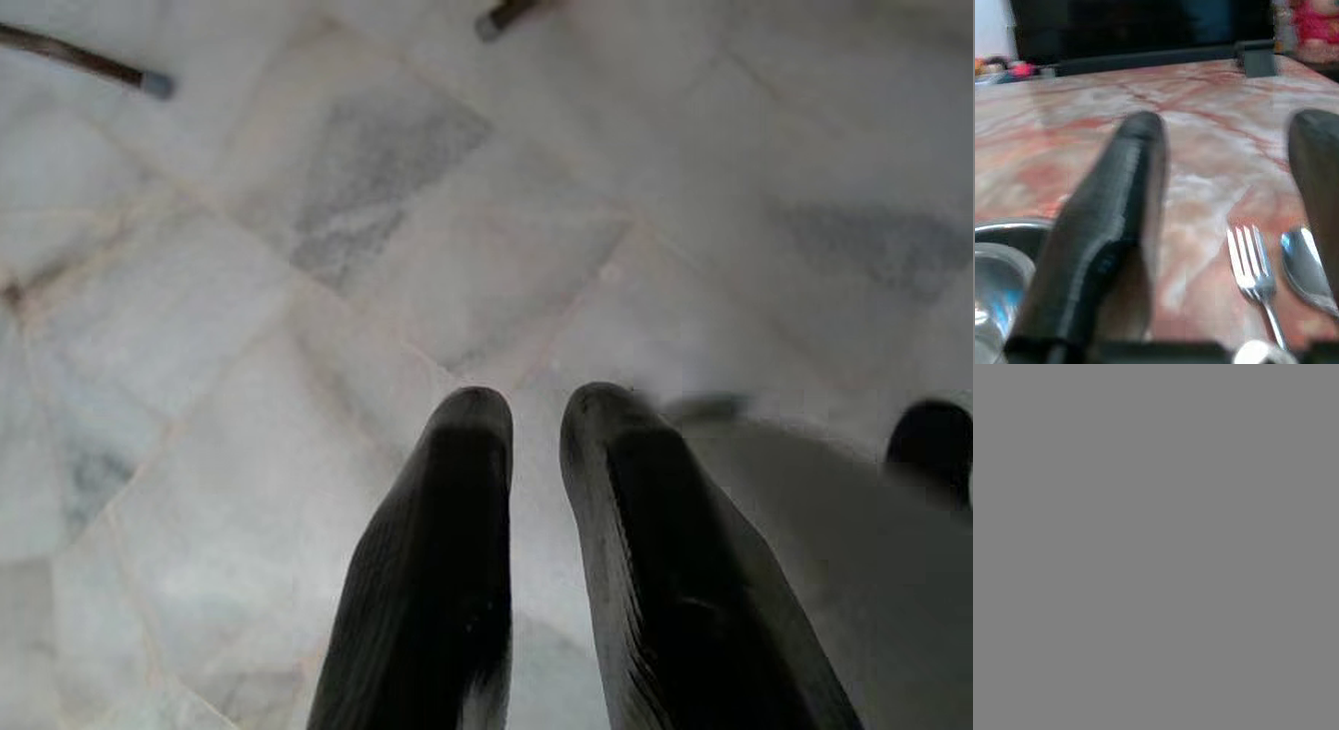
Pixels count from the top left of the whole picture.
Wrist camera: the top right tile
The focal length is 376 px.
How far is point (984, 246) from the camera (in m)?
0.20
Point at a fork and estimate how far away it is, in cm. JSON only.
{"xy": [1254, 265], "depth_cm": 23.8}
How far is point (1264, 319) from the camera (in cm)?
20.2
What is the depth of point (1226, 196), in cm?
31.9
